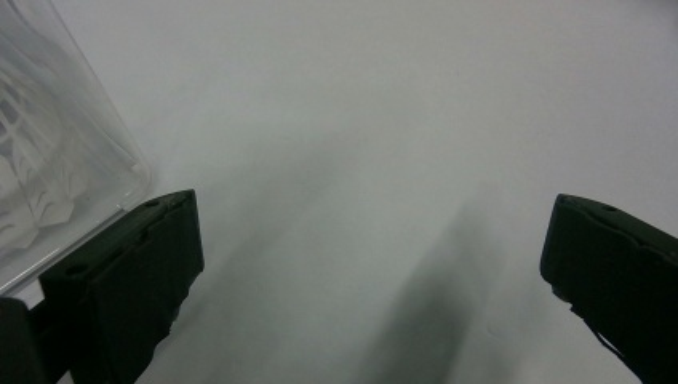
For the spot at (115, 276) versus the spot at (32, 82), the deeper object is the spot at (32, 82).
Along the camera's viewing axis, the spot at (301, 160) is 5.0 inches out.
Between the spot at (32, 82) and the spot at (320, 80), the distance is 4.1 inches.
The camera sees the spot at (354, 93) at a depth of 5.7 inches.
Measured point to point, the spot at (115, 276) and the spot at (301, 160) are 3.0 inches apart.
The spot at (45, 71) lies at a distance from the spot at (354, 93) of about 4.5 inches.
